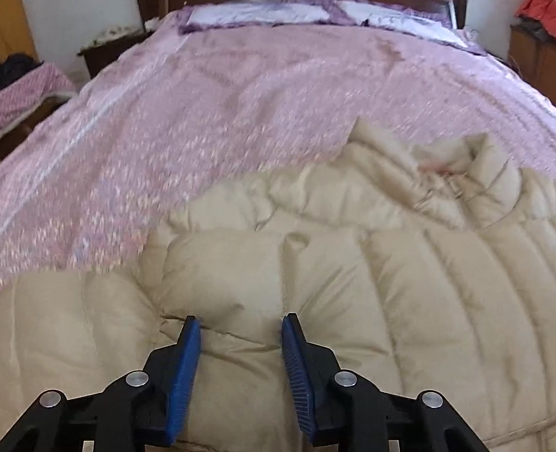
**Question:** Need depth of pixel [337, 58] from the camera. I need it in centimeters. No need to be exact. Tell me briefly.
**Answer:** The range from the camera to pixel [337, 58] is 57cm.

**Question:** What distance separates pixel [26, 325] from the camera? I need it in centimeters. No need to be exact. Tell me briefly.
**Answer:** The depth of pixel [26, 325] is 11cm.

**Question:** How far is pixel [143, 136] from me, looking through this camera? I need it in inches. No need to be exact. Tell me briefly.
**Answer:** Relative to the camera, pixel [143, 136] sits at a depth of 13in.

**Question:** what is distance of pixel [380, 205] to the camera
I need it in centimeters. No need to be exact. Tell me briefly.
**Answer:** The camera sees pixel [380, 205] at a depth of 19cm.

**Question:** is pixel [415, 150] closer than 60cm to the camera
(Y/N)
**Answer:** Y

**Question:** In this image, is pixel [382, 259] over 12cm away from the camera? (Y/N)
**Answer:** Y

